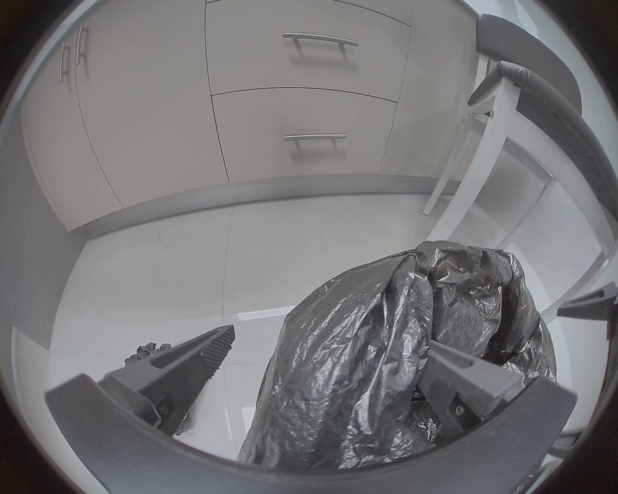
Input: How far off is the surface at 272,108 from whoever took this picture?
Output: Around 11.7 in
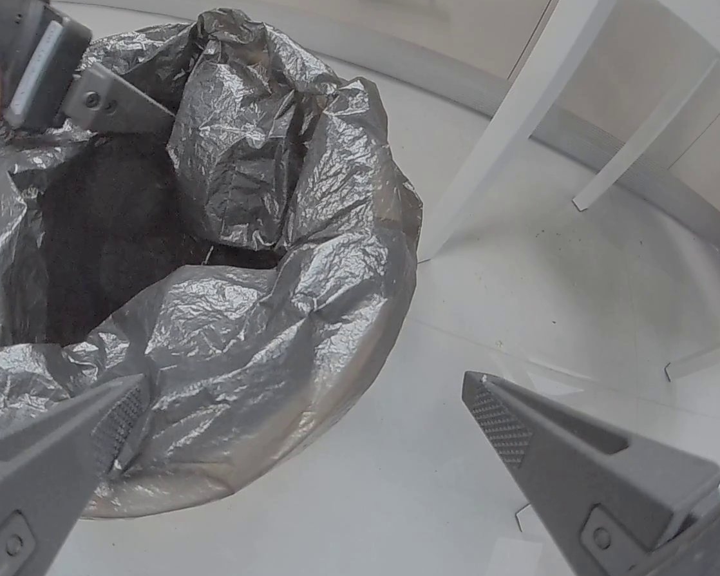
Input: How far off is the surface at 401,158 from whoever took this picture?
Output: Around 19.4 in
